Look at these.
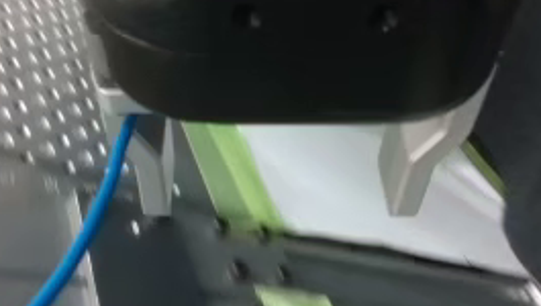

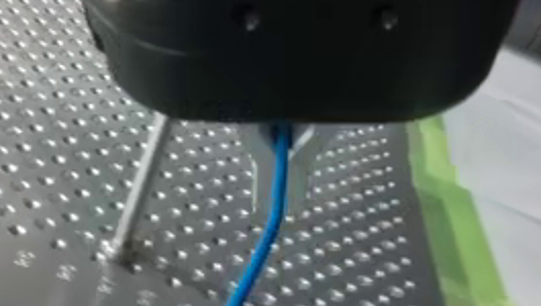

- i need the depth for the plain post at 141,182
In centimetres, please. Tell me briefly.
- About 28.3 centimeters from the camera.
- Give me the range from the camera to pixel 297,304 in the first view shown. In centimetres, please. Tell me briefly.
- Roughly 31.4 centimeters.
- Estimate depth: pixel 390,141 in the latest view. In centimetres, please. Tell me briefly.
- Pixel 390,141 in the latest view sits about 51.8 centimeters away.
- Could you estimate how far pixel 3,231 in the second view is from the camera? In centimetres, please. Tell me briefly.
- Maybe 29.2 centimeters.
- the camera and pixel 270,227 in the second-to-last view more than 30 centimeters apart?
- yep
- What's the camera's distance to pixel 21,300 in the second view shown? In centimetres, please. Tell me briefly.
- Roughly 26.7 centimeters from the viewpoint.
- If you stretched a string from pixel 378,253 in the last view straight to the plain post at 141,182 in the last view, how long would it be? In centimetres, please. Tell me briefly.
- About 17.7 centimeters apart.
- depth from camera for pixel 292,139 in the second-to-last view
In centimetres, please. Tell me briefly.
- It's roughly 47.8 centimeters from the lens.
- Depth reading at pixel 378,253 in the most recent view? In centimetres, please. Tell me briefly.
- Roughly 39.4 centimeters.
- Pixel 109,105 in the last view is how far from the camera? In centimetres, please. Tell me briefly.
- Maybe 40.7 centimeters.
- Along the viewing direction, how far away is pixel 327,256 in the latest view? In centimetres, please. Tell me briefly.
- About 37.2 centimeters from the camera.
